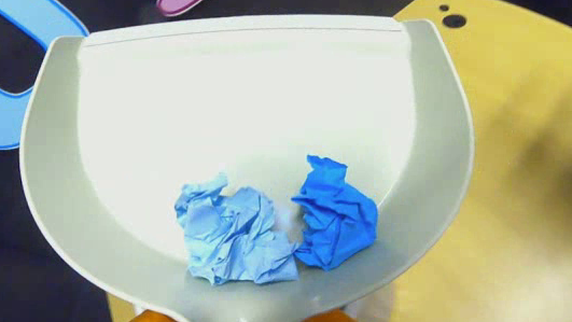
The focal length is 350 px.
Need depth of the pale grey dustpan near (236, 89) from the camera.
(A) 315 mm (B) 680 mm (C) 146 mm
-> C
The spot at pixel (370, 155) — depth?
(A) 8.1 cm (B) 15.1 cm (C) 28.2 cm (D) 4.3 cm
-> B
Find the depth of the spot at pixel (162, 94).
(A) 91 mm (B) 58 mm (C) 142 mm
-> C
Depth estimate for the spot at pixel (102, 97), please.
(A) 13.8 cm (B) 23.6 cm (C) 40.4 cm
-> A
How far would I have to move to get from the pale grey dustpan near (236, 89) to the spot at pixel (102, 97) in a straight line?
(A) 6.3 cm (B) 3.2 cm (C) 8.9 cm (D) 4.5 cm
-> A
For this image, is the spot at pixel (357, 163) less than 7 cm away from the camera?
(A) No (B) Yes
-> A
